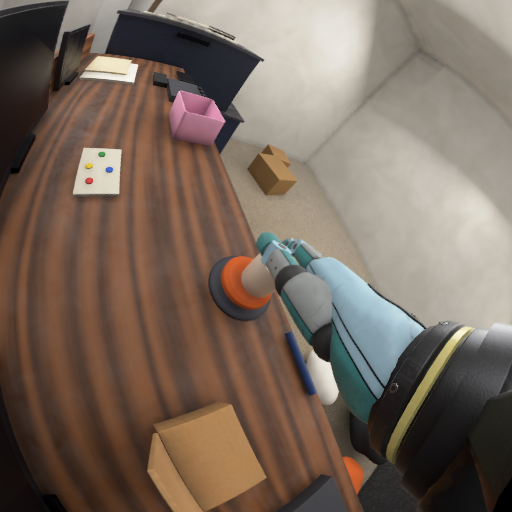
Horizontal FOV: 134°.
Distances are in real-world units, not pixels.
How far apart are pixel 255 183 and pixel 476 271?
248.4cm

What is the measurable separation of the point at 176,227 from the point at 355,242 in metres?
2.62

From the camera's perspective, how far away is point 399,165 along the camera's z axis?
78.90 inches

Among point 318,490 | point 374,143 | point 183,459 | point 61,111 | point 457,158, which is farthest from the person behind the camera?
point 374,143

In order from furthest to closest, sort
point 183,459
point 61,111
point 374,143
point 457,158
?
point 374,143
point 457,158
point 61,111
point 183,459

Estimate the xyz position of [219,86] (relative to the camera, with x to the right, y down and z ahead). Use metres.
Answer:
(-0.234, -1.086, 1.090)

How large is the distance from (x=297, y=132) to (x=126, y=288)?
2830mm

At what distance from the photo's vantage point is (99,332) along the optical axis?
8.67 inches

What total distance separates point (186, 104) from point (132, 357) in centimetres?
67.7

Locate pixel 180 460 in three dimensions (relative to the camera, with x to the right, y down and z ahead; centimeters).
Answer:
(-8.4, 22.8, 15.7)

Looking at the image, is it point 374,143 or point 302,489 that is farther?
point 374,143

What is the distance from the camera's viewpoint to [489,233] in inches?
50.01

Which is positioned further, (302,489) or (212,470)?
(302,489)

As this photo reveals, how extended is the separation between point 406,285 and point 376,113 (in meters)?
2.17

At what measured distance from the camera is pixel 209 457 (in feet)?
0.57

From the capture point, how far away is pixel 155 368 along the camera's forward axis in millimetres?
240

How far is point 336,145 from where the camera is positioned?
2.62m

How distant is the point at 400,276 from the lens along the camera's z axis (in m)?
2.13

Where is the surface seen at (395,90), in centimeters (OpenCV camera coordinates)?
(176.7, -209.6, 179.0)

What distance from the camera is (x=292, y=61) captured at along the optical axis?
1.51 metres

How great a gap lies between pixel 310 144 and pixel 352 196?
957 mm

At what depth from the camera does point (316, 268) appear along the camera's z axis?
126 millimetres

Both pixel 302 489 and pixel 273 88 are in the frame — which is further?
pixel 273 88
